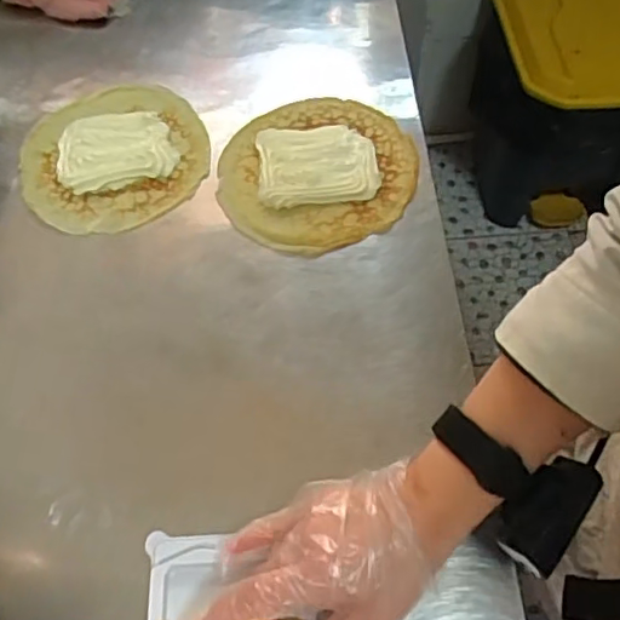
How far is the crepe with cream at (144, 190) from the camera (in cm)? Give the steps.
Edges: (18, 160), (210, 160)
True span: about 18.3 cm
Span in the image = 210 - 18 = 192 px
Focal length: about 690 px
Distance = focal length * true span / span in the image = 690 * 18.3 / 192 = 65.8 cm
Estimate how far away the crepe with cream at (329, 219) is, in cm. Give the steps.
Edges: (216, 177), (419, 177)
True span: about 18.7 cm
Span in the image = 419 - 216 = 203 px
Distance = focal length * true span / span in the image = 690 * 18.7 / 203 = 63.6 cm
